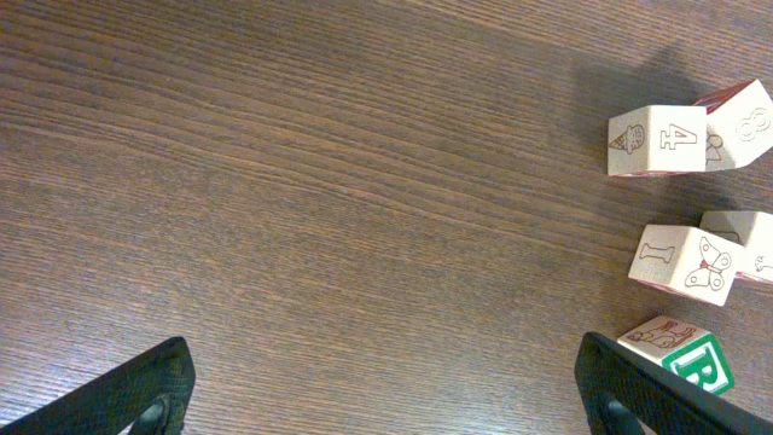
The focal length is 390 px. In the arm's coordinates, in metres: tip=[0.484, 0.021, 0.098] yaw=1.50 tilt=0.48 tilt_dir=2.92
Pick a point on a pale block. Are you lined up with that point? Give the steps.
Pale block: pixel (656, 146)
Going straight down, the gripper lands at: (369, 288)
Offset right in the image ~ 0.129 m
Offset up in the image ~ 0.069 m
Image right, in the arm's axes = (cos(yaw), sin(yaw)) = (cos(1.50), sin(1.50)) = (0.071, 0.997)
Image up, in the arm's axes = (-sin(yaw), cos(yaw)) = (-0.997, 0.071)
Move = offset right * image right + offset up * image up = 0.129 * (0.071, 0.997) + 0.069 * (-0.997, 0.071) = (-0.060, 0.134) m
Goal = tip + move = (0.484, 0.021) + (-0.060, 0.134) = (0.424, 0.155) m
Distance to move = sqrt((-0.060)**2 + 0.134**2) = 0.147 m
Lined up (within 0.02 m)? 0.147 >= 0.02, so no
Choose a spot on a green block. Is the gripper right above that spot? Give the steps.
Green block: pixel (696, 363)
Going straight down, the gripper lands at: (369, 288)
Offset right in the image ~ 0.152 m
Offset up in the image ~ -0.031 m
Image right, in the arm's axes = (cos(yaw), sin(yaw)) = (cos(1.50), sin(1.50)) = (0.071, 0.997)
Image up, in the arm's axes = (-sin(yaw), cos(yaw)) = (-0.997, 0.071)
Move = offset right * image right + offset up * image up = 0.152 * (0.071, 0.997) + (-0.031) * (-0.997, 0.071) = (0.042, 0.149) m
Goal = tip + move = (0.484, 0.021) + (0.042, 0.149) = (0.526, 0.170) m
Distance to move = sqrt(0.042**2 + 0.149**2) = 0.155 m
Lined up (within 0.02 m)? 0.155 >= 0.02, so no
